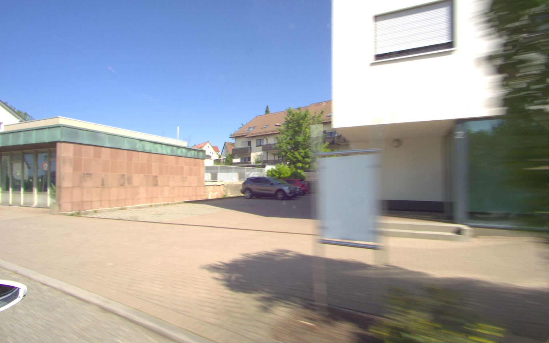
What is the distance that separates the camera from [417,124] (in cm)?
734

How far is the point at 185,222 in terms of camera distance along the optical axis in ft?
30.4

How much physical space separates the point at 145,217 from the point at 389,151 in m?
9.12

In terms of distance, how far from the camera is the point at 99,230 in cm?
784

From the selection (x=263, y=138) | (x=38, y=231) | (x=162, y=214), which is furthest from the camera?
(x=263, y=138)

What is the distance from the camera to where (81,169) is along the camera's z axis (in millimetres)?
12033

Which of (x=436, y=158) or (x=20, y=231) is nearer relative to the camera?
(x=20, y=231)

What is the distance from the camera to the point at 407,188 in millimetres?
9714

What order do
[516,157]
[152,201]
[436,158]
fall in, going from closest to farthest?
[516,157]
[436,158]
[152,201]

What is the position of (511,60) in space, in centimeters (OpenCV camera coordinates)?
(154, -73, 182)

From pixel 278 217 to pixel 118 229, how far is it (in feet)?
17.1

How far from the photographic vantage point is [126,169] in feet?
45.9

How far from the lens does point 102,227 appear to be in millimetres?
8273

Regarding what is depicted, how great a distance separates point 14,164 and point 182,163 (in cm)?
872

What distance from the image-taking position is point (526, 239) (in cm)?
606

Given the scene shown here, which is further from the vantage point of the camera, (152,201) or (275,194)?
(275,194)

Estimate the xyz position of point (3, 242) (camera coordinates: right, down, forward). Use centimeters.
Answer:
(-630, 146, 651)

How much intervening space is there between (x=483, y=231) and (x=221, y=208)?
10.5 metres

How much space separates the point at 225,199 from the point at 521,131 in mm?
18863

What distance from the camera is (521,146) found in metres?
2.02

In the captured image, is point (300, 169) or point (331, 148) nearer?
point (300, 169)

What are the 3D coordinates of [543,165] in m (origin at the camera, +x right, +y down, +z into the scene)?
(1.62, -0.07, 1.69)

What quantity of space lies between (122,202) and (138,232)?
717 centimetres
